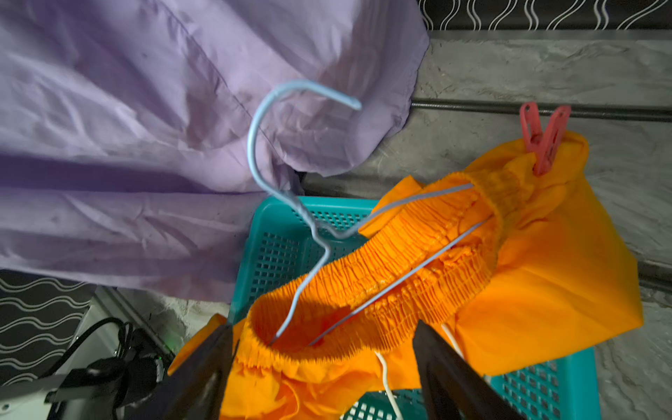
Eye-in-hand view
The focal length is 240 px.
Could you work out how far sideways the hand needs to shift to line up with the red clothespin? Measure in inches.
6.5 inches right.
Camera frame question: should the TCP go up or down to point at the red clothespin?
Up.
please estimate depth for the red clothespin
Measure in inches.
Around 7.1 inches.
